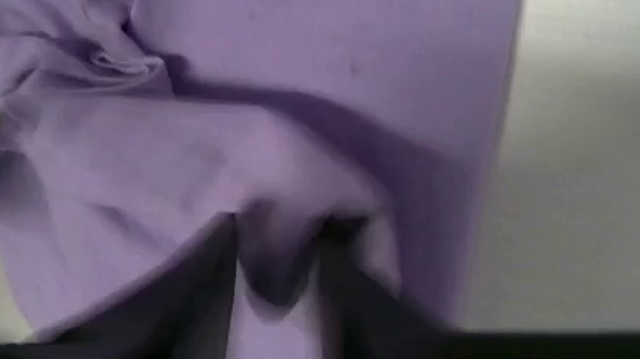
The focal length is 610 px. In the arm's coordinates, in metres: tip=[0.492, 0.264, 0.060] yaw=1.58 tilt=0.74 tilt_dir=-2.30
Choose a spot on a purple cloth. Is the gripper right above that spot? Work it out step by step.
Purple cloth: at (225, 17)
Where the gripper would land: (298, 209)
Error right in the picture ~ -0.042 m
Error up in the picture ~ 0.040 m
Picture right, in the arm's axes = (cos(yaw), sin(yaw)) = (cos(1.58), sin(1.58)) = (-0.009, 1.000)
Picture up, in the arm's axes = (-sin(yaw), cos(yaw)) = (-1.000, -0.009)
Move = error right * picture right + error up * picture up = -0.042 * (-0.009, 1.000) + 0.040 * (-1.000, -0.009) = (-0.040, -0.042) m
Goal = tip + move = (0.492, 0.264) + (-0.040, -0.042) = (0.452, 0.222) m
Distance to move = sqrt((-0.040)**2 + (-0.042)**2) = 0.058 m
Lined up (within 0.02 m)? 0.058 >= 0.02, so no
